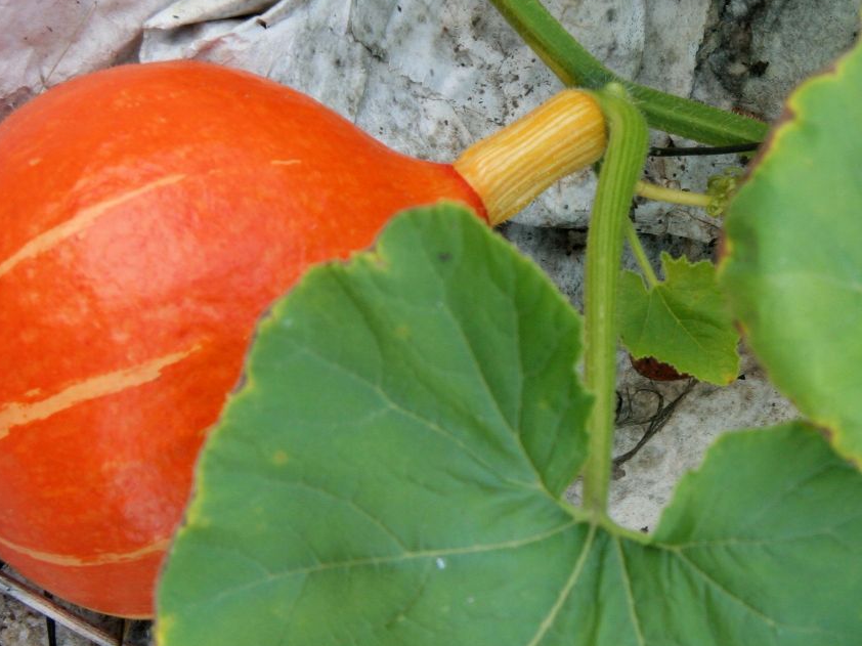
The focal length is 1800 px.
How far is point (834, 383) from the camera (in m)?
0.370
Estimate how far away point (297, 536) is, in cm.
39.1
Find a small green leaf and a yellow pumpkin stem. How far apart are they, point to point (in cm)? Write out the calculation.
Small green leaf: at (681, 321), depth ≈ 53.5 cm
Yellow pumpkin stem: at (533, 153), depth ≈ 48.7 cm
Offset in the image plane ≈ 6.4 cm
Depth offset = 53.5 - 48.7 = 4.8 cm
Total distance = sqrt(offset in the image plane^2 + depth offset^2) = sqrt(6.4^2 + 4.8^2) = 8.0 cm
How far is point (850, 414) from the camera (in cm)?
37.1
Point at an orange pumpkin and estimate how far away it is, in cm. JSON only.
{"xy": [134, 301], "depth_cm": 42.5}
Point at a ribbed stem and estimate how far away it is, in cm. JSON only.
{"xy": [607, 288], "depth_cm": 45.1}
